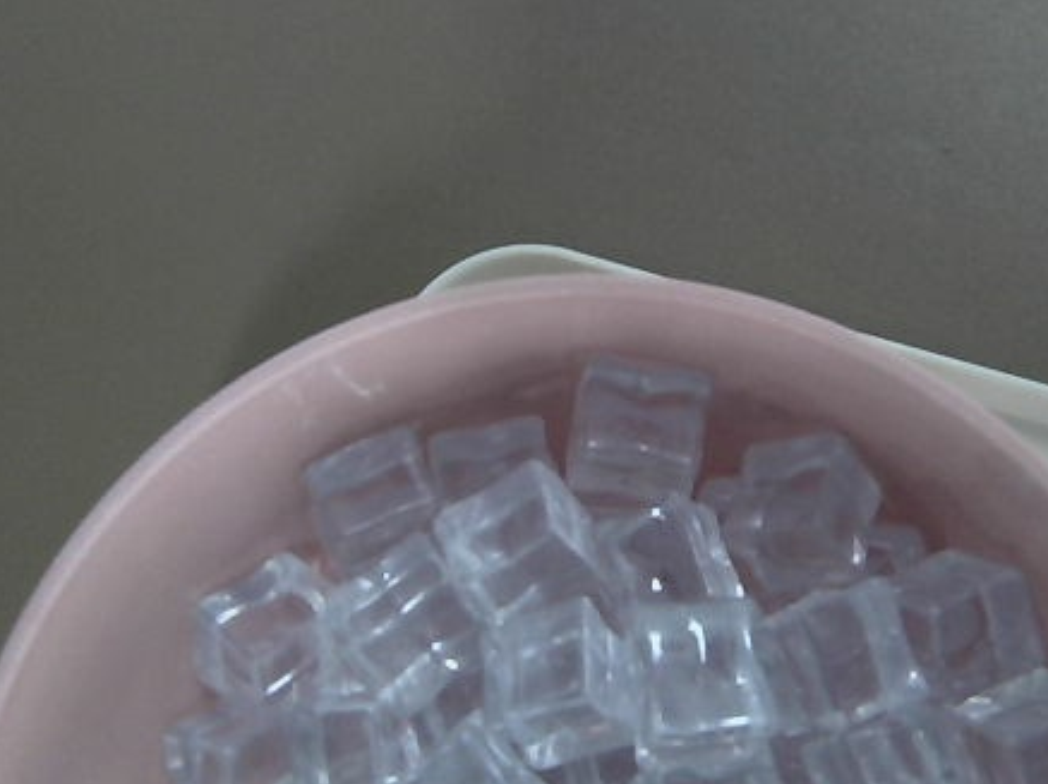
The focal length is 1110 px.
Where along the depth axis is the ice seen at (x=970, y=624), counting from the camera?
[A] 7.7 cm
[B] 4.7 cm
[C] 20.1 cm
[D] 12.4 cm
C
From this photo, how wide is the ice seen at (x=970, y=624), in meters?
0.023 m
